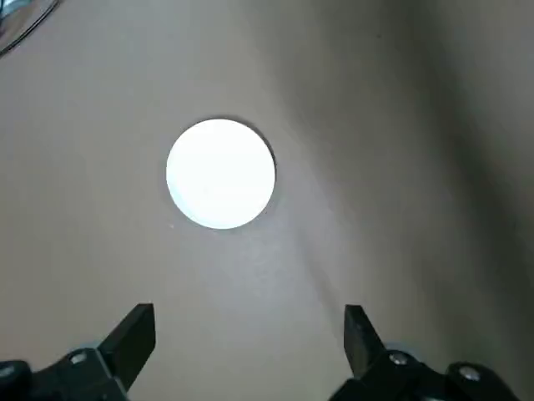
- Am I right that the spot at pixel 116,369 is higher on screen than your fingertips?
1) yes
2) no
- 2
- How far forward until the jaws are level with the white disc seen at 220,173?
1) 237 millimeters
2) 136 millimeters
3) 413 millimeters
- 3
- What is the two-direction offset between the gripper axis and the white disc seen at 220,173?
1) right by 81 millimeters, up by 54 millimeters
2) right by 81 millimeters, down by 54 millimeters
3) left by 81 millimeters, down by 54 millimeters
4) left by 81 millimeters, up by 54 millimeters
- 4
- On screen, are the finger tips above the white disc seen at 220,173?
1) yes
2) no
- 2
